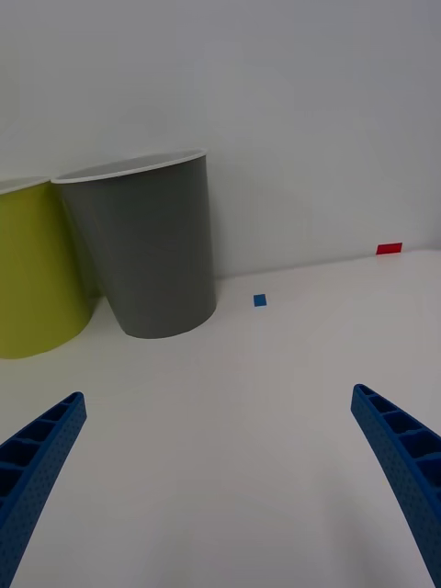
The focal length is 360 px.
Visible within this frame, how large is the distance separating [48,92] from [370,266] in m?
0.573

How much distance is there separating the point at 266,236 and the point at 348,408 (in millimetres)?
359

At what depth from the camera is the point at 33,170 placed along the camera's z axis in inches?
22.50

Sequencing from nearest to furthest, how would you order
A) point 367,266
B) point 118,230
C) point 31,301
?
point 118,230, point 31,301, point 367,266

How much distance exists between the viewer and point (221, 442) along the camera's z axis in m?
0.333

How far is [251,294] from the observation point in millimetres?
592

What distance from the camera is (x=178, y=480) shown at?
0.304 m

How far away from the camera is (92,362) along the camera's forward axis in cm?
48.2

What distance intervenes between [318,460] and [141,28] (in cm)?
56.7

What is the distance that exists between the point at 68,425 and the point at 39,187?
414 millimetres

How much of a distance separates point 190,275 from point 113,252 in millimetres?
104

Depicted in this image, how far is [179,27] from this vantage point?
0.485m

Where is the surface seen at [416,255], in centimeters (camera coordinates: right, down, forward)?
(35.1, -7.2, 63.0)

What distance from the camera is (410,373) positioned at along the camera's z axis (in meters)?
0.376

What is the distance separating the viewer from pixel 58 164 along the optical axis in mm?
569

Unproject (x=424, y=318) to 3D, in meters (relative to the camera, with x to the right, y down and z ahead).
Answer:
(0.266, 0.028, 0.460)

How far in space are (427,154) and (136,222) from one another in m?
0.480

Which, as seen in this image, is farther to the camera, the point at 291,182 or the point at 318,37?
the point at 291,182

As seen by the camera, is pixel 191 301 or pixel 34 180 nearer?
pixel 191 301

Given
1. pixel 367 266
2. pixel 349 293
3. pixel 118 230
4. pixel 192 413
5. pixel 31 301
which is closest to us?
pixel 192 413

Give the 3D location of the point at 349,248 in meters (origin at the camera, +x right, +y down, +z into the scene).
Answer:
(0.238, -0.086, 0.647)

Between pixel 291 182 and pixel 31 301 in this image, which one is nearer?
pixel 31 301

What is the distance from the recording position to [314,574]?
229 mm
